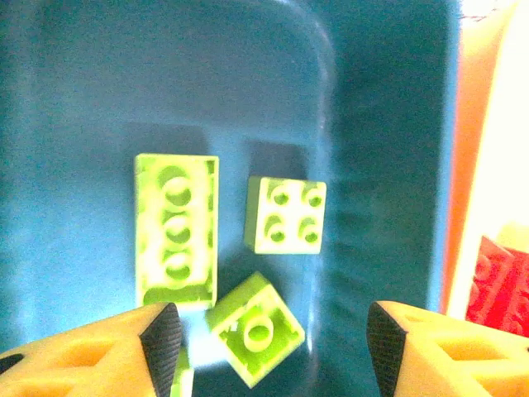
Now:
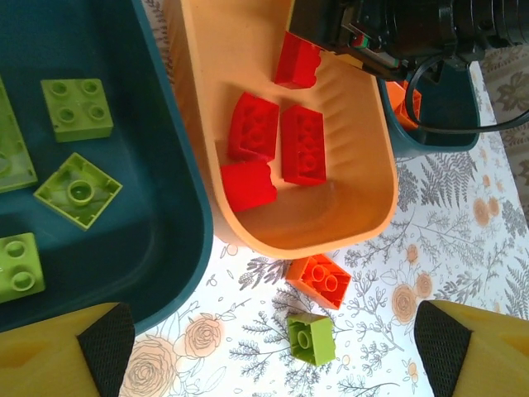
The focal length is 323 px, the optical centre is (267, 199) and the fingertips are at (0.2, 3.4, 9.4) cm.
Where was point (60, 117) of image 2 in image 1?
[270, 238]
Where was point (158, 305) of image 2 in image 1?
out of view
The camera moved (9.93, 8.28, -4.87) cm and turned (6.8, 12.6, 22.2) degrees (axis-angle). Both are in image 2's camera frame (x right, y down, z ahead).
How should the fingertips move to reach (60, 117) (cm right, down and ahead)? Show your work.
Match in image 1: (270, 238)
Lens distortion: small
Without the rotation = (270, 238) rotated by (-6.8, -12.6, -22.2) degrees = (222, 288)
Parallax in y = 288 - 117 = 171 px
Pixels from centre = 288 - 199 = 89 px
Depth = (focal length * move down - pixels from centre * move ahead) / parallax = (323 * 8.28 - 89 * (-4.87)) / 171 = (2674.44 - (-433.43)) / 171 = 3107.87 / 171 = 18.2 cm
Right of the camera = (x - centre x) * depth / focal length = (60 - 267) * 18.2 / 323 = -11.7 cm
Down from the camera = (y - centre y) * depth / focal length = (117 - 199) * 18.2 / 323 = -4.6 cm
From the fingertips = (right, down, depth) - fingertips = (-11.7, -4.6, 18.2) - (0.2, 3.4, 9.4) = (-11.9, -8.0, 8.8) cm
Would closing now pinch that exact spot? no
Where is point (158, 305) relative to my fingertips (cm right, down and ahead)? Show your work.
Match in image 1: out of view, so can't triangulate
Depth by eye: about 15.9 cm
Right of the camera = (x - centre x) * depth / focal length = (158 - 267) * 15.9 / 323 = -5.4 cm
Down from the camera = (y - centre y) * depth / focal length = (305 - 199) * 15.9 / 323 = 5.2 cm
From the fingertips = (right, down, depth) - fingertips = (-5.4, 5.2, 15.9) - (0.2, 3.4, 9.4) = (-5.6, 1.8, 6.5) cm
Would closing now pinch that exact spot? no
